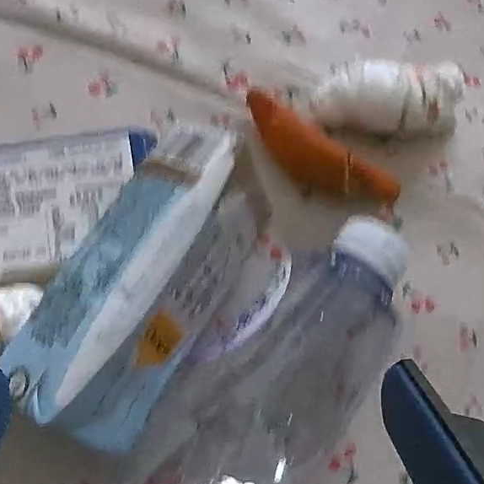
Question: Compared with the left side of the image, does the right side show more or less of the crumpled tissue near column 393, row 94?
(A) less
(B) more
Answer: B

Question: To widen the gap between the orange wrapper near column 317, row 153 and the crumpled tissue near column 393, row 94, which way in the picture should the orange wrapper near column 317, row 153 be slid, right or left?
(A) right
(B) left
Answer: B

